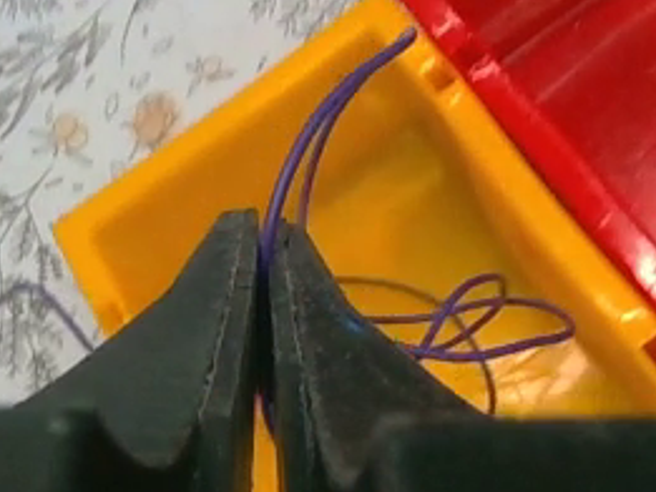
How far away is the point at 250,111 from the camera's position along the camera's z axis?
28.0 centimetres

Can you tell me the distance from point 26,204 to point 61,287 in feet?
0.125

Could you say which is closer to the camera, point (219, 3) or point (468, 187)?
point (468, 187)

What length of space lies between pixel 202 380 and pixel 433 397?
0.065 feet

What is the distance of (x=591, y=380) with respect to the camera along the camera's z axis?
30.9 cm

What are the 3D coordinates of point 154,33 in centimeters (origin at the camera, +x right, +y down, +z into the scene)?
(-6.9, -8.4, 38.2)

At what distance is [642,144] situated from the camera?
32.3 centimetres

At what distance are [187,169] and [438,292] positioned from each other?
9.7cm

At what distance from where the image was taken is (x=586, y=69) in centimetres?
33.2

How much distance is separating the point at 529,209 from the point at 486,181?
0.016 meters

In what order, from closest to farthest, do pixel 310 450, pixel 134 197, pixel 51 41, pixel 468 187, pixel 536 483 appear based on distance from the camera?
pixel 536 483 → pixel 310 450 → pixel 134 197 → pixel 468 187 → pixel 51 41

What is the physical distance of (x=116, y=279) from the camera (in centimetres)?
27.8

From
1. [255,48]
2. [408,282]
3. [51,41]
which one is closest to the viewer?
[408,282]

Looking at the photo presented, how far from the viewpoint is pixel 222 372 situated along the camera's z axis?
3.53 inches

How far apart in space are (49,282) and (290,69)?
0.146 m

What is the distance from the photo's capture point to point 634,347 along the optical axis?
0.784 feet

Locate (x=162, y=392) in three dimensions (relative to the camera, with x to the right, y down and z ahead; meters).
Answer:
(-0.014, 0.012, 0.083)

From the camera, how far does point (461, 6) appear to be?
0.289 m

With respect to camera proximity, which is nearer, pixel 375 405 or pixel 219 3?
pixel 375 405

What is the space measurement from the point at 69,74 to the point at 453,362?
19.1cm

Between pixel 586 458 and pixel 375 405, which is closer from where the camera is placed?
pixel 586 458

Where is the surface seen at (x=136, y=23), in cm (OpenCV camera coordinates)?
(-7.6, -8.9, 38.4)

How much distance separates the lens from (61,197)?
376 mm
